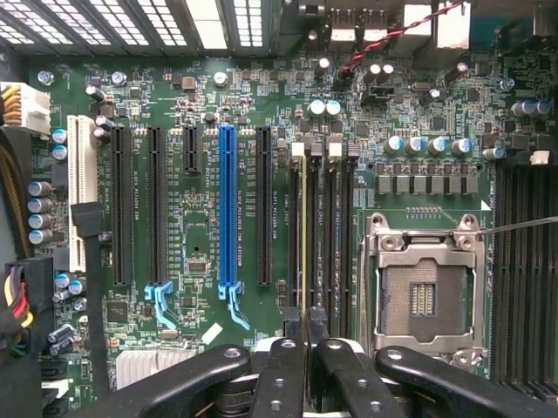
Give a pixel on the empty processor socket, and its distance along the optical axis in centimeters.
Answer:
[424, 295], 20.7 centimeters

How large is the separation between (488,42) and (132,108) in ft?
0.71

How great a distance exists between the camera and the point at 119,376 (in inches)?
7.71

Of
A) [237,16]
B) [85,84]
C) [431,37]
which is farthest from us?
[85,84]

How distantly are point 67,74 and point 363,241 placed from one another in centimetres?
20.0

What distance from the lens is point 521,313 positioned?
209 millimetres

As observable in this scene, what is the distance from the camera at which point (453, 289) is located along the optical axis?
20.7 centimetres

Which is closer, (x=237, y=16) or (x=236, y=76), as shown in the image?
(x=237, y=16)

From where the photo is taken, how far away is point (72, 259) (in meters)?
0.19

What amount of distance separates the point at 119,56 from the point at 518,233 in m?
0.26

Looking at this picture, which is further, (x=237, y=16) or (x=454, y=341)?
(x=454, y=341)

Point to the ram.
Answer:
[303, 235]

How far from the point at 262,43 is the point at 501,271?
193mm

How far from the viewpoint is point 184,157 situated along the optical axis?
0.20m

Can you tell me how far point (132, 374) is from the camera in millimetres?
196

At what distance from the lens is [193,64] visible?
201 millimetres

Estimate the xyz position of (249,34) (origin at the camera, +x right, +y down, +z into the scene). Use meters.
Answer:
(-0.015, -0.093, 0.176)

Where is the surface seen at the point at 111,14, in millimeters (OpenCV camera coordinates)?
(-77, -91, 156)

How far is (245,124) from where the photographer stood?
0.20 metres
